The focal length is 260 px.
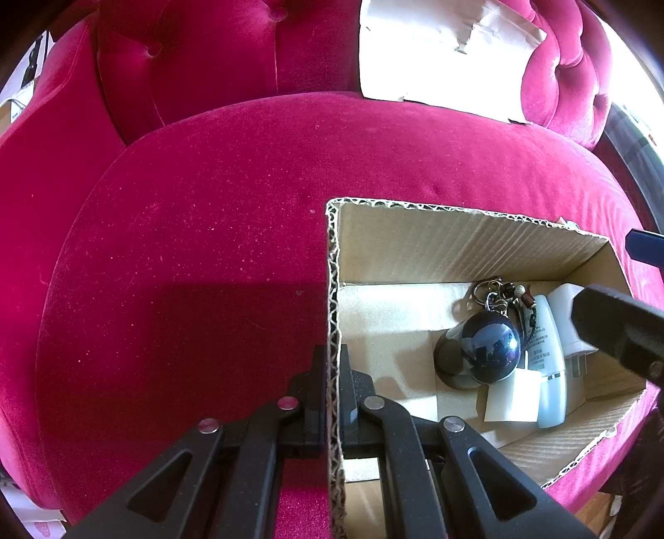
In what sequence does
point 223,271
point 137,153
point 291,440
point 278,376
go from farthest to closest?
point 137,153, point 223,271, point 278,376, point 291,440

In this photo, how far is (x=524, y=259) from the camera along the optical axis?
0.399ft

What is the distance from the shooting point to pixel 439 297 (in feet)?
0.474

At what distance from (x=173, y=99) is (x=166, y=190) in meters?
0.213

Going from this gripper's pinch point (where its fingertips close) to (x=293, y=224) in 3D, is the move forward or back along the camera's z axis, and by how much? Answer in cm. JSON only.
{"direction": "forward", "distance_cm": 3.6}

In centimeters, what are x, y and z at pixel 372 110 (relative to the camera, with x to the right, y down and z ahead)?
(5.2, -20.4, 23.9)

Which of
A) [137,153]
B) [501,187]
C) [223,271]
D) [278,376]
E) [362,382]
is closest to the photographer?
[362,382]

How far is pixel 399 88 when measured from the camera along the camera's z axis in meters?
0.249

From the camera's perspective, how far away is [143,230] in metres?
0.168

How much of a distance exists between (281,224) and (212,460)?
14.6 centimetres

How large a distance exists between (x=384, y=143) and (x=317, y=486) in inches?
10.60

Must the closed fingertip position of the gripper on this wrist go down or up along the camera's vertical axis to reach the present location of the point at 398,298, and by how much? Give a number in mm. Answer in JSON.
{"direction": "up", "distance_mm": 28}

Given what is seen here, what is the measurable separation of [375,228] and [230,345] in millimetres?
99

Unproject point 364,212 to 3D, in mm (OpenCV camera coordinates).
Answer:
(14, -28, 92)

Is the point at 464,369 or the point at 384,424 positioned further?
the point at 464,369

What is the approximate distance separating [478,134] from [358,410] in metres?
0.328

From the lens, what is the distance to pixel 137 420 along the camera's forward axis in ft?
0.356

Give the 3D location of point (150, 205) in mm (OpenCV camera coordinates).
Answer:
(-160, -73, 180)

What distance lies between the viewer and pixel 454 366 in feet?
0.366

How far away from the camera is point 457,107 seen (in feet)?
0.844

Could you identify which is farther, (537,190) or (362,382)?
(537,190)

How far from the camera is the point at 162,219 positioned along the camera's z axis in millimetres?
172

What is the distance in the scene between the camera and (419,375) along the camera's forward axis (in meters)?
0.126

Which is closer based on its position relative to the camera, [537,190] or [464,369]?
[464,369]

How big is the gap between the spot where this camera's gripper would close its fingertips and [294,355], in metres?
0.018

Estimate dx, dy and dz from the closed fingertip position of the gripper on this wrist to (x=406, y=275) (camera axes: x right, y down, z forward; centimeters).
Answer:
(4.4, -4.1, 0.8)

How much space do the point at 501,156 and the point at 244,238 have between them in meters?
0.288
